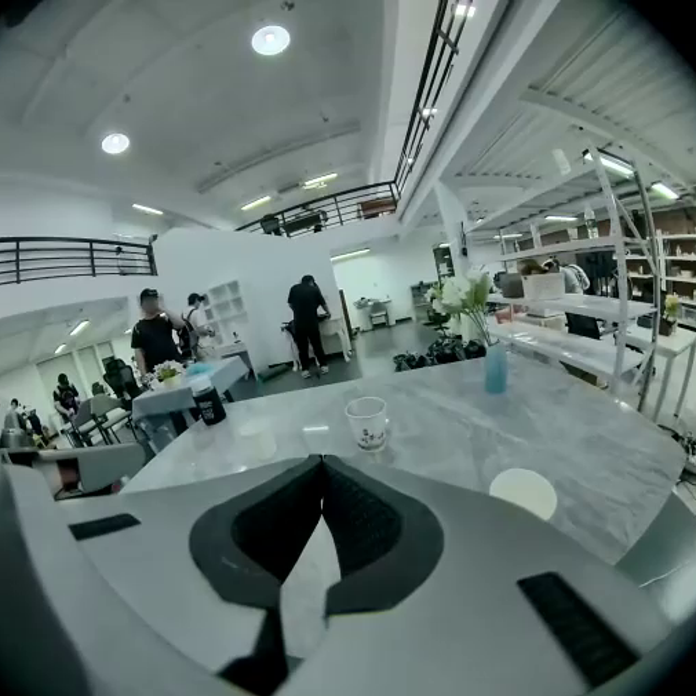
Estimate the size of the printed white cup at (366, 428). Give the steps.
Actual span ≈ 9.6 cm
Edges: (366, 397), (366, 448)
Span in the image = 448 − 397 = 51 px
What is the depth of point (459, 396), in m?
0.461
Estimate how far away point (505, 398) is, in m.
0.387
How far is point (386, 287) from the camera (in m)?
5.330
